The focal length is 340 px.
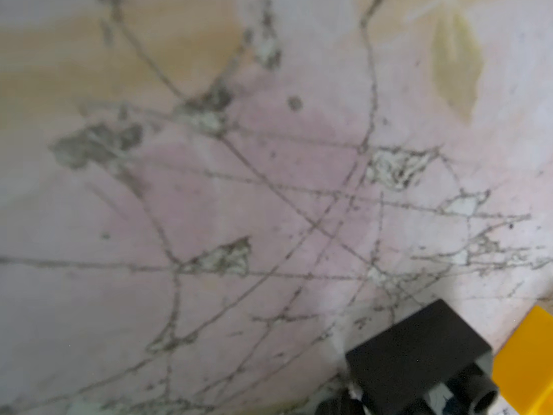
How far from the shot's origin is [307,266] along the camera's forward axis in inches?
2.76

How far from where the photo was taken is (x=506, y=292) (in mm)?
95

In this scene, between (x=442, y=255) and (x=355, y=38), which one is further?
(x=442, y=255)

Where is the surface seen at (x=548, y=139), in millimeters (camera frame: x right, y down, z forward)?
(70, -17, 76)

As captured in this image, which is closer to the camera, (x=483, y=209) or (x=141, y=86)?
(x=141, y=86)

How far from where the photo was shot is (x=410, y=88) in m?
0.06

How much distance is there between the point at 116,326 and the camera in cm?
6.4

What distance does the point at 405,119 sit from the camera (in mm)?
64

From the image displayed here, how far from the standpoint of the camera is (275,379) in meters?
0.08

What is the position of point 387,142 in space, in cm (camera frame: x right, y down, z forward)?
(2.2, -1.2, 6.5)

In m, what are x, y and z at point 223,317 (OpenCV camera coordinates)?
(-0.010, 0.021, 0.069)

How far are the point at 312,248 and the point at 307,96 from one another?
2.8cm

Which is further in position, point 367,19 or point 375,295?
point 375,295

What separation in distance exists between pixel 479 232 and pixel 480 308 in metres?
0.03

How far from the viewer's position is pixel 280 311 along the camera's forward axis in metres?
0.07

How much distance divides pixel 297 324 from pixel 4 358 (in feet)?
0.16

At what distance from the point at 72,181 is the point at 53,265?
0.51 inches

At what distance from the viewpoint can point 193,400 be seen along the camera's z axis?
0.07 metres

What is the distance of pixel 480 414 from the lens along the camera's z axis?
6.9 centimetres

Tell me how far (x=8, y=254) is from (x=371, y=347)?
0.237ft
